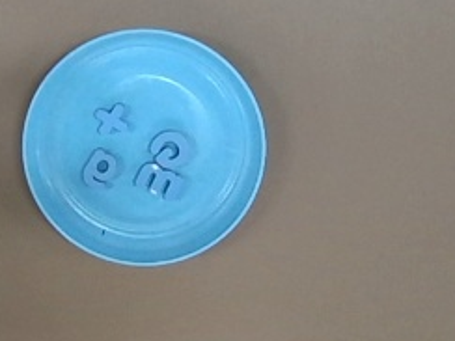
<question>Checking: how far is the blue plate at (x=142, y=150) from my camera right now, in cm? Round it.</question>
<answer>61 centimetres</answer>
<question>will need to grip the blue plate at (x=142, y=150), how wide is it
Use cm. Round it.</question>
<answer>20 centimetres</answer>
